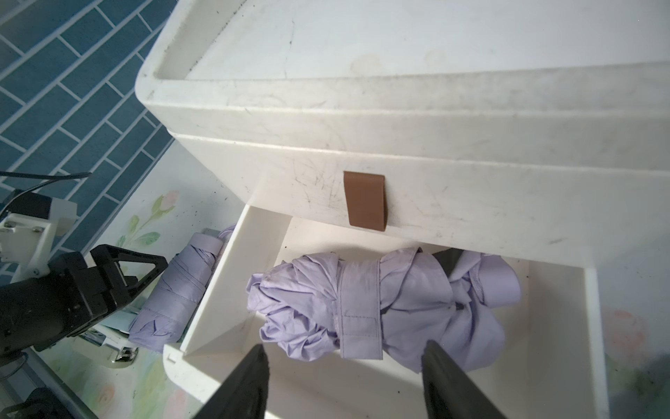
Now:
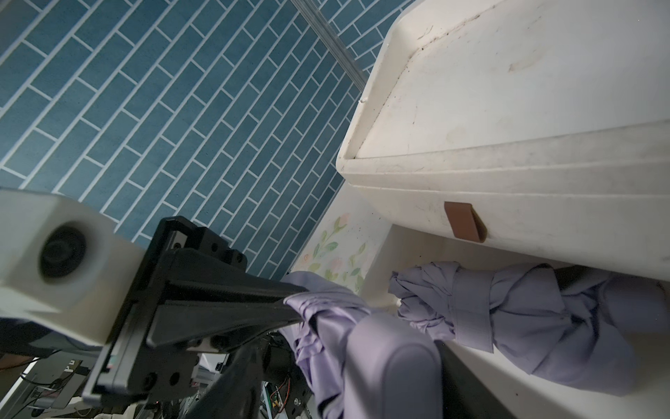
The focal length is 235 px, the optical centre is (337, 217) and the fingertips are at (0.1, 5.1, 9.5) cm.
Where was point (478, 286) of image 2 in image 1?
[365, 282]
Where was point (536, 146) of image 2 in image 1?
[519, 81]
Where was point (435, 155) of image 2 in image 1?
[345, 83]
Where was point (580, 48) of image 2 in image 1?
out of view
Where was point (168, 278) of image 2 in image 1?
out of view
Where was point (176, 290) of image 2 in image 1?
out of view
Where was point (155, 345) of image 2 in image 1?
out of view
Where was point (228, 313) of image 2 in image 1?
out of view
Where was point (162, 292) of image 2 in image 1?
out of view
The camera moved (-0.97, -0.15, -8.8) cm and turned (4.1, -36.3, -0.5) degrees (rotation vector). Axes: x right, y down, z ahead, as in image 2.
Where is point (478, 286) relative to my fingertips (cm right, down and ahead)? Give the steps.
Same point in image 1: (365, 282)
Lens distortion: small
Corrected for the turn = (365, 282) rotated by (-4.1, 36.3, 0.5) degrees = (560, 330)
Parallax in x = 560 - 478 = 82 px
Pixels from centre = 560 - 337 = 223 px
Depth = (focal length × move right - pixels from centre × move ahead) / parallax = (235 × (-0.97) - 223 × (-8.8)) / 82 = (-227.95 - (-1962.4)) / 82 = 1734.45 / 82 = 21.2 cm
Right of the camera ≈ 12.7 cm
Down from the camera ≈ 5.7 cm
Offset = (right, down, depth) - fingertips = (12.7, 5.7, 21.2) - (0.1, 5.1, 9.5) = (12.6, 0.6, 11.7) cm
Would the fingertips close on that exact spot? no
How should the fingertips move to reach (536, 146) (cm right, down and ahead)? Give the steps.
Same point in image 1: (519, 81)
Lens distortion: small
Corrected for the turn = (519, 81) rotated by (-4.1, 36.3, 0.5) degrees = (1095, -102)
Parallax in x = 1095 - 536 = 559 px
Pixels from centre = 1095 - 337 = 758 px
Depth = (focal length × move right - pixels from centre × move ahead) / parallax = (235 × (-0.97) - 758 × (-8.8)) / 559 = (-227.95 - (-6670.4)) / 559 = 6442.45 / 559 = 11.5 cm
Right of the camera ≈ 9.7 cm
Down from the camera ≈ -3.2 cm
Offset = (right, down, depth) - fingertips = (9.7, -3.2, 11.5) - (0.1, 5.1, 9.5) = (9.6, -8.3, 2.0) cm
Would the fingertips close on that exact spot? no
